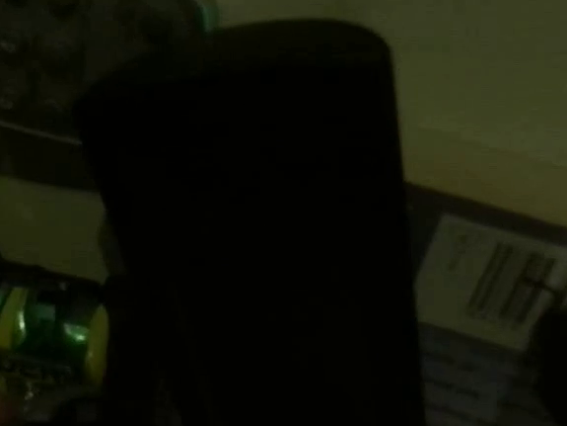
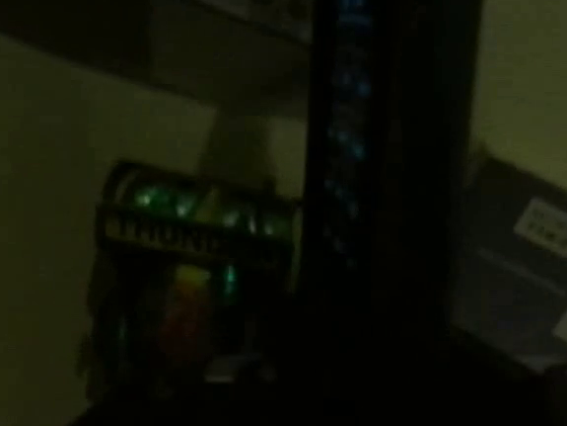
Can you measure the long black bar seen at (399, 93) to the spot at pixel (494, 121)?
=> 4.2 inches
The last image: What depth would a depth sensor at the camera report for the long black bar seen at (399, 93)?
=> 4.5 inches
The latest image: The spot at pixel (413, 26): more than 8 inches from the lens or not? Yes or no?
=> no
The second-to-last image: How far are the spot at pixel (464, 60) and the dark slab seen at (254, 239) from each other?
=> 2.6 inches
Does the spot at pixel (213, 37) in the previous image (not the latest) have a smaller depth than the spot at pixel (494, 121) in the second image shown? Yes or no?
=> yes
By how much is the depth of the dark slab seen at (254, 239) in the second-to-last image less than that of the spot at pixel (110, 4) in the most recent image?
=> 2.7 inches
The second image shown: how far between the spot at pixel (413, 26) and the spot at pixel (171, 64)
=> 4.8 inches
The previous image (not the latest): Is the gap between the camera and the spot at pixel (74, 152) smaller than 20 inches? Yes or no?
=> yes
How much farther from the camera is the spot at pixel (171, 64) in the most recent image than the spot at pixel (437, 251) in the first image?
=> 2.1 inches
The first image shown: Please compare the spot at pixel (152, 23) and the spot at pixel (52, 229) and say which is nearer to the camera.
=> the spot at pixel (152, 23)
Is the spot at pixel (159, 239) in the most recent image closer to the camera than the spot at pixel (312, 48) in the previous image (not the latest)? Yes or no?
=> no
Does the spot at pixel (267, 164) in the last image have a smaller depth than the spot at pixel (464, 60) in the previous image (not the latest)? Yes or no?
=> no
